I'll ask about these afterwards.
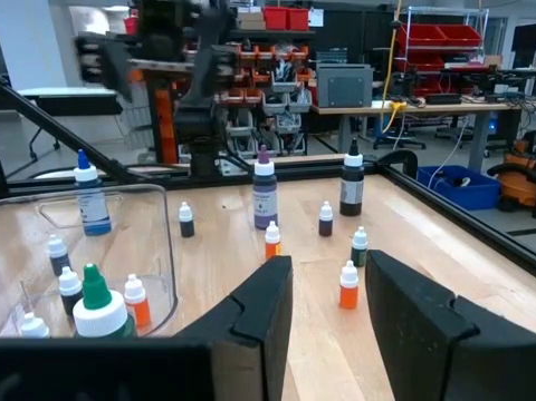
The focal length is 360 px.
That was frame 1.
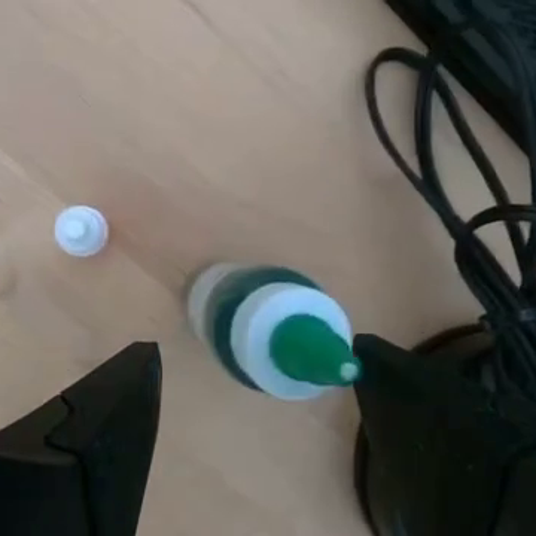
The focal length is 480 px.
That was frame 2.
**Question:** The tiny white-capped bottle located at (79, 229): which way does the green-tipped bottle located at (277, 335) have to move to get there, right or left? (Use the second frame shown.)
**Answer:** left

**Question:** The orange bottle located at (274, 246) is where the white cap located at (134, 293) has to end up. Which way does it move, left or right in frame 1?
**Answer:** right

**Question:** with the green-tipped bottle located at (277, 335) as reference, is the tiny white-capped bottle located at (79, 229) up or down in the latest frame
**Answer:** up

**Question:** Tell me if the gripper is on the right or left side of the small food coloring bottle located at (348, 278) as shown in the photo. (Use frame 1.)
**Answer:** left

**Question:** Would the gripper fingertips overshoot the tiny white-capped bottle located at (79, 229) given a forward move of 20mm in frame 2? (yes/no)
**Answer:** no

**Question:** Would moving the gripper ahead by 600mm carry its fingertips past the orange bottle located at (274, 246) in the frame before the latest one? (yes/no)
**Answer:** yes

